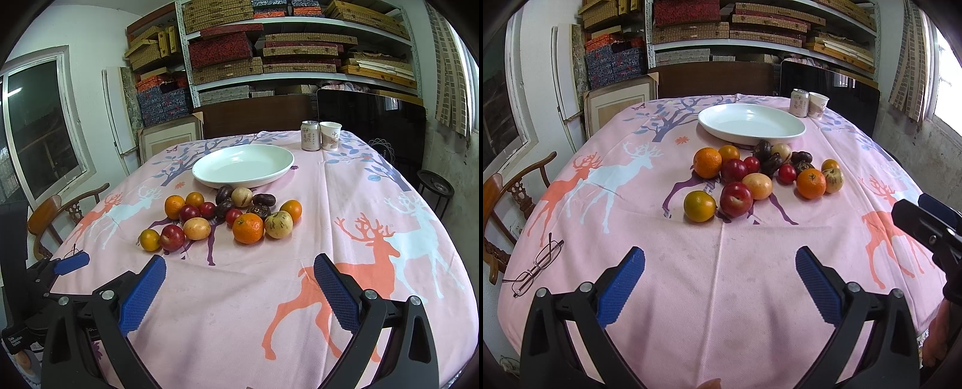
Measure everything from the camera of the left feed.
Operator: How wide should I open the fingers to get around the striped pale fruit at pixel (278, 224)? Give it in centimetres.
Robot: 4.2 centimetres
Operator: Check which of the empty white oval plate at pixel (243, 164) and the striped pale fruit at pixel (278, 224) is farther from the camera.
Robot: the empty white oval plate
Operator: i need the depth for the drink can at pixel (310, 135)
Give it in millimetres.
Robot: 513 millimetres
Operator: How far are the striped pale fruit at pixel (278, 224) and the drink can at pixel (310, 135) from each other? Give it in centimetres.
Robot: 39.2 centimetres
